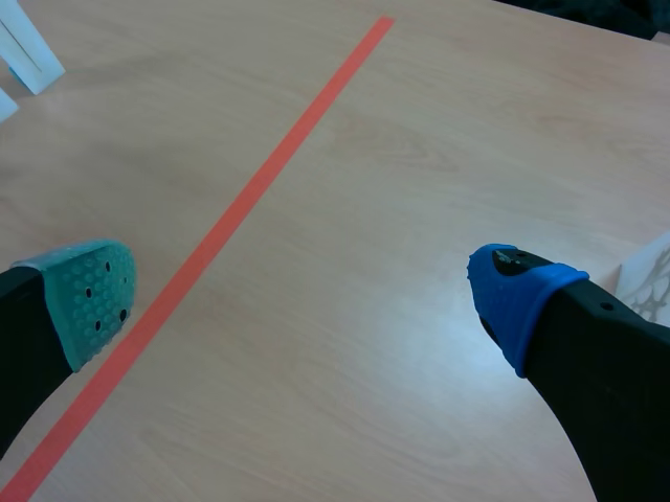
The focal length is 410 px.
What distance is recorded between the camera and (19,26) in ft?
1.38

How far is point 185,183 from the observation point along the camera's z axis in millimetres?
403

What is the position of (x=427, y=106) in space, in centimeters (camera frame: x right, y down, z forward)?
(9.6, -15.9, 45.3)

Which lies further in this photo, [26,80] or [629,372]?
[26,80]

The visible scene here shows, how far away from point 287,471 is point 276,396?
0.05 metres

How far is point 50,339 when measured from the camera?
8.5cm

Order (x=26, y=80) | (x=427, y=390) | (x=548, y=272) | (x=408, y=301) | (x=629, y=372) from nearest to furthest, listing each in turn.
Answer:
(x=629, y=372) < (x=548, y=272) < (x=427, y=390) < (x=408, y=301) < (x=26, y=80)

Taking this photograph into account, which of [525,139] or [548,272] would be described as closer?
[548,272]

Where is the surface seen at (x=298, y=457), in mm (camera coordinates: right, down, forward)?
(-30, 147, 286)

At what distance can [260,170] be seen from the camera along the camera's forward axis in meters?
0.41

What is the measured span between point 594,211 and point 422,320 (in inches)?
7.95

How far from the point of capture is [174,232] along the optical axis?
1.233 ft

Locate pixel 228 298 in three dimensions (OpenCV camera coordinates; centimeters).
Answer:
(-9.5, 4.2, 34.4)

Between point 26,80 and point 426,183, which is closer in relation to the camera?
point 426,183

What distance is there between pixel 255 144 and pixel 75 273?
35.7cm

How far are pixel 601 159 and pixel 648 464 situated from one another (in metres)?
0.43

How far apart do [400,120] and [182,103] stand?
0.802ft

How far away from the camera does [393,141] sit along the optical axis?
427mm

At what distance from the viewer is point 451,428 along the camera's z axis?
294 millimetres

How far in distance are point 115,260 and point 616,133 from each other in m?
0.49

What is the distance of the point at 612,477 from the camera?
0.230 feet

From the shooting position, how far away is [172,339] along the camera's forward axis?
12.89 inches

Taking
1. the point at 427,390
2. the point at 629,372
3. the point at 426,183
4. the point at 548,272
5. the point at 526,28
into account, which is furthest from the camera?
the point at 526,28
